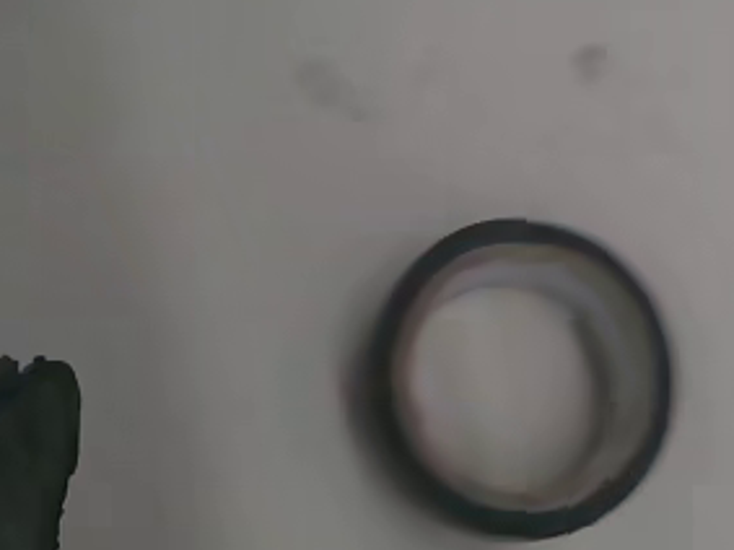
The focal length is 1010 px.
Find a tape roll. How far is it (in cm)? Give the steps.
Pixel: (520, 374)
Edges: (520, 221), (520, 538)
Size in the image = 538 - 221 = 317 px
Real size: about 5.3 cm
Depth = focal length * real size / size in the image = 1010 * 5.3 / 317 = 16.9 cm
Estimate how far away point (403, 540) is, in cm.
15.8
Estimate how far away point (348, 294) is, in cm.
17.2
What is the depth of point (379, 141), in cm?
18.1
